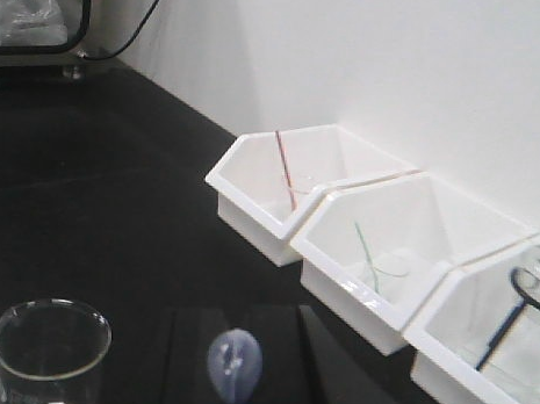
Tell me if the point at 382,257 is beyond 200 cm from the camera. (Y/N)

N

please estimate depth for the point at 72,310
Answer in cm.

approximately 42.0 cm

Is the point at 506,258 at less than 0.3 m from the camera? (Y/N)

N

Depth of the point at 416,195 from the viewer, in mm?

approximately 745 mm

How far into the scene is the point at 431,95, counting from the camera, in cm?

approximately 74.5 cm

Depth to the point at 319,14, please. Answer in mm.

approximately 852 mm

